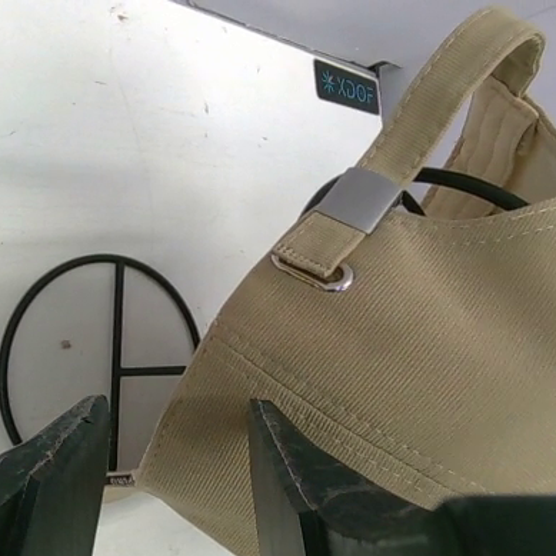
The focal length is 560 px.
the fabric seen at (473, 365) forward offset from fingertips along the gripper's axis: 0.7 centimeters
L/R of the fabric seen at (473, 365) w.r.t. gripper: right
